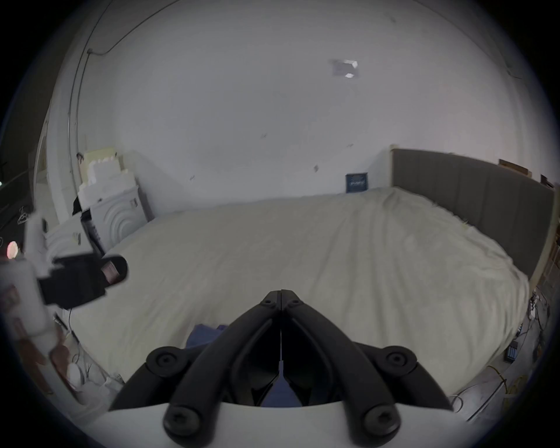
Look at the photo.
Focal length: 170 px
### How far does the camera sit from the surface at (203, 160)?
115.9 centimetres

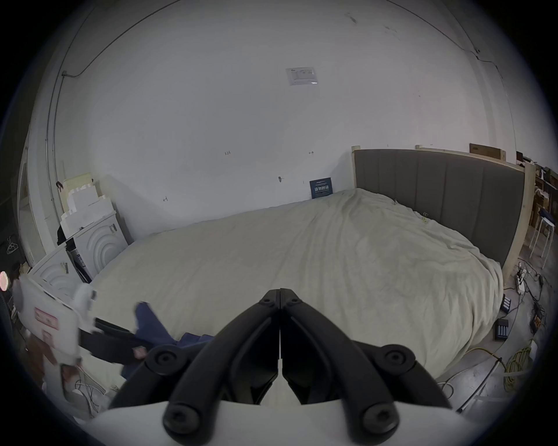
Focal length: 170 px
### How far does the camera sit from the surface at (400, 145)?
115.0 centimetres

